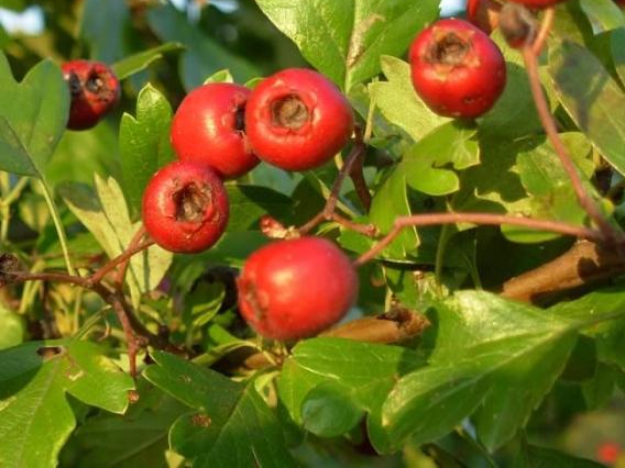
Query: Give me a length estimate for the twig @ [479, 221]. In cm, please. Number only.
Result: 2.3
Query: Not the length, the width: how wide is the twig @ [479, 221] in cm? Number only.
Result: 0.1
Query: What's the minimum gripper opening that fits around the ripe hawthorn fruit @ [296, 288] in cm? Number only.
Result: 0.9
